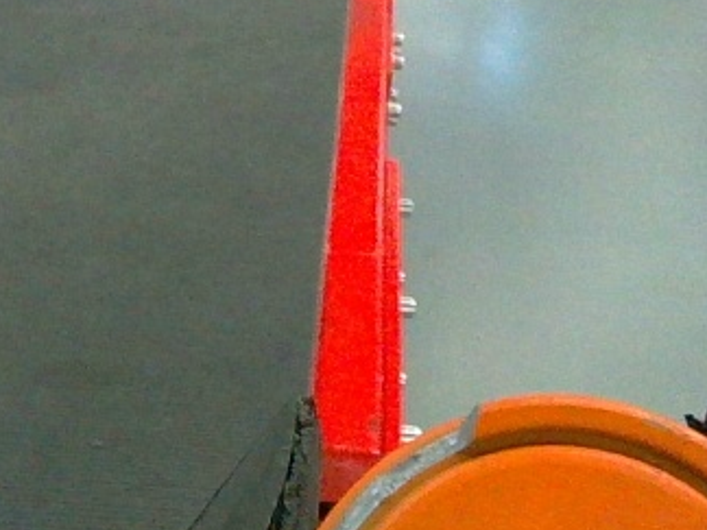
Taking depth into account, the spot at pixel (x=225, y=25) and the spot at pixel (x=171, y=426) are 15.9 inches apart.
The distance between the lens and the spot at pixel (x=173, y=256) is 17.4 inches.
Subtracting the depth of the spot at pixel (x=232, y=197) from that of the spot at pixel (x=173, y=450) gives -5.5 inches.
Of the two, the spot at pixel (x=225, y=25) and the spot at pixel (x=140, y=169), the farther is the spot at pixel (x=225, y=25).
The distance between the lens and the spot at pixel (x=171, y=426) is 14.0 inches.
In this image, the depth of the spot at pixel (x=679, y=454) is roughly 2.8 inches.
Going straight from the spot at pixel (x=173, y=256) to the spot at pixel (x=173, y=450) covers 4.9 inches.
